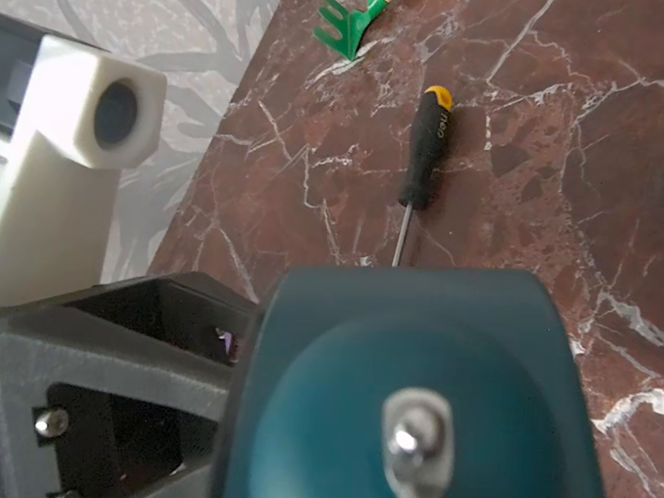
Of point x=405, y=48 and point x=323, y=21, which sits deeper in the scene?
point x=323, y=21
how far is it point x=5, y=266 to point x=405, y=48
about 385 mm
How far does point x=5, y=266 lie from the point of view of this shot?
about 174 mm
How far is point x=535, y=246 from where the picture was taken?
about 302 mm
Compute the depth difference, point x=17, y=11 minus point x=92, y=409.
about 493 mm
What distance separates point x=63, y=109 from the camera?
about 163 mm
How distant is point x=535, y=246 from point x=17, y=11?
about 623 mm
